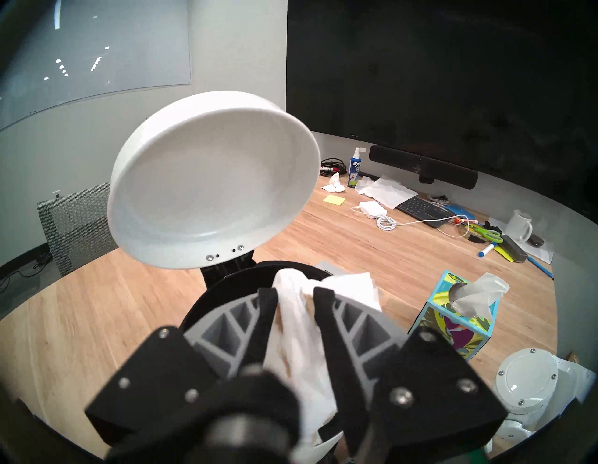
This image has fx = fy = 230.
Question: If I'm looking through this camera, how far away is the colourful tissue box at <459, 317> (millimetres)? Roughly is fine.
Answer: 325 mm

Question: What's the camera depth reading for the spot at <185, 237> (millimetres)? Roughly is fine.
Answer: 230 mm

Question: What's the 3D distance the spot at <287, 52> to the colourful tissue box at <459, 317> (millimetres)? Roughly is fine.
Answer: 1375 mm

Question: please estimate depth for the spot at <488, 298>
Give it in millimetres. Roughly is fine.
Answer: 286 mm

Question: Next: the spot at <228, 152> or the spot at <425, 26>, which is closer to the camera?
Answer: the spot at <228, 152>

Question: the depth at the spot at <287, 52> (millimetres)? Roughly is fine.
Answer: 1111 mm

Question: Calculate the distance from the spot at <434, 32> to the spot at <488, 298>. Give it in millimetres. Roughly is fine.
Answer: 944 mm

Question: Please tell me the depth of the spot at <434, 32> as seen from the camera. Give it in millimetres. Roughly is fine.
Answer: 670 mm

